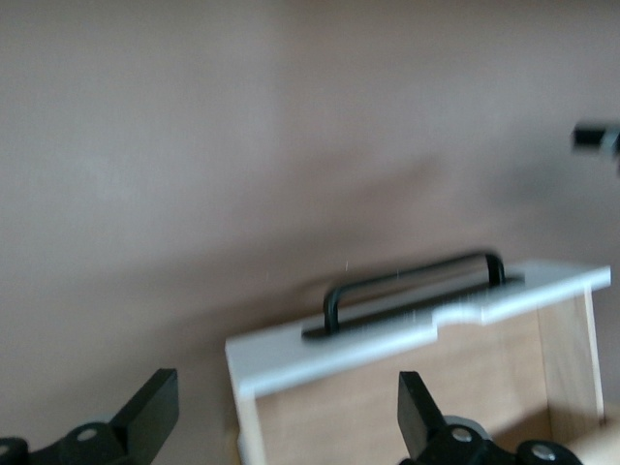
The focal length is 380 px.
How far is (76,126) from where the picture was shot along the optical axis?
1.130 ft

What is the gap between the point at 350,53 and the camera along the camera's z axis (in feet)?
1.403

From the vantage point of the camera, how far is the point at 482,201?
0.504 metres

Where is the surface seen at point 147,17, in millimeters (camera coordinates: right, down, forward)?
(-159, -211, 358)

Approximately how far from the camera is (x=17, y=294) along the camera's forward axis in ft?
1.108

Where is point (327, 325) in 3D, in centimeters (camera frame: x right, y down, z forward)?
(1.2, 6.9, 29.3)

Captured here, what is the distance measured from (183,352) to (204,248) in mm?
111

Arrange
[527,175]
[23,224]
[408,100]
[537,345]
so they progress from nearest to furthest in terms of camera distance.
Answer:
[23,224], [537,345], [408,100], [527,175]

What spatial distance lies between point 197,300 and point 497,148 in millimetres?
430

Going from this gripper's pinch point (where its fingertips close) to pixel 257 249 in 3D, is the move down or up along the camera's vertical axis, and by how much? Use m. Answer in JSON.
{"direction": "up", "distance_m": 0.048}

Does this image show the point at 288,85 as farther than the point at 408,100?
No

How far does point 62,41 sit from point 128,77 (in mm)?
59

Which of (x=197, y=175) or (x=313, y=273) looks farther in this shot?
(x=313, y=273)

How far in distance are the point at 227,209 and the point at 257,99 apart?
12.2 cm

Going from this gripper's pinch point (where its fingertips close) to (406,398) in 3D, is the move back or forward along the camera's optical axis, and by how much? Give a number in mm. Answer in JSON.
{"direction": "back", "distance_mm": 30}

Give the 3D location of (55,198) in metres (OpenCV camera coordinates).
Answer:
(-0.237, -0.036, 0.343)

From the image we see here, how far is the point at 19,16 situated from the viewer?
0.328 m

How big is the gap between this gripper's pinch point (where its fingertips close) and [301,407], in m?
0.168

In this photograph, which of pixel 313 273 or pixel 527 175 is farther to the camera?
pixel 527 175

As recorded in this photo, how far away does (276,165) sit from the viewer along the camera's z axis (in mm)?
411

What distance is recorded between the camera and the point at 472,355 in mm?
370

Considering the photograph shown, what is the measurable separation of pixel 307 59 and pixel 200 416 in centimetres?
40.5

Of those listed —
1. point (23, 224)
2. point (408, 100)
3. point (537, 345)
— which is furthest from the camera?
point (408, 100)

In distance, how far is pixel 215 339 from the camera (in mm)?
403

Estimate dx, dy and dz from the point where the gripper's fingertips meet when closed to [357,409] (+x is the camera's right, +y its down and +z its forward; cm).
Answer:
(5.0, 9.0, 16.5)

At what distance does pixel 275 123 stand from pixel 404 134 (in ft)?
0.528

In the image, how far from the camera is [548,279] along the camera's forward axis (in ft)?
1.039
